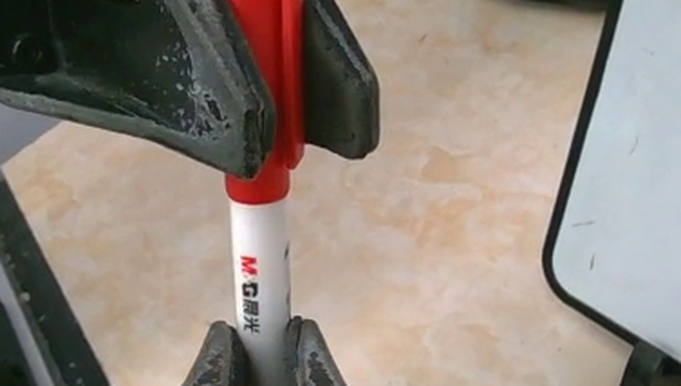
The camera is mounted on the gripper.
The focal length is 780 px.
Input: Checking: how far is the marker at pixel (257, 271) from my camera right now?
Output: 0.129 m
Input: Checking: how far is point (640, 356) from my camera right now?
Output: 0.330 m
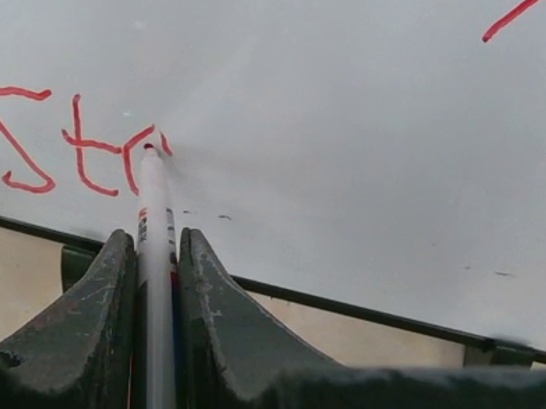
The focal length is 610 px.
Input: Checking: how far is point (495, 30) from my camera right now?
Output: 0.161 m
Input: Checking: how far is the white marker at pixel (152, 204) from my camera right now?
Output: 0.159 m
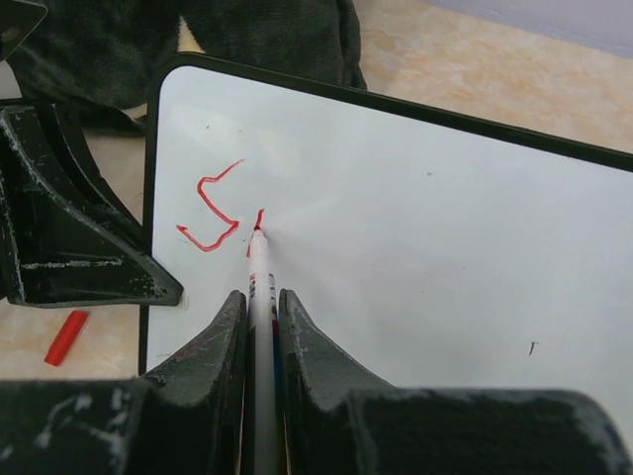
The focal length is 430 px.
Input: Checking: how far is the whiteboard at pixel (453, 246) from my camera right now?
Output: 0.185 m
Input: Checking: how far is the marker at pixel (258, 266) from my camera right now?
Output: 0.161 m
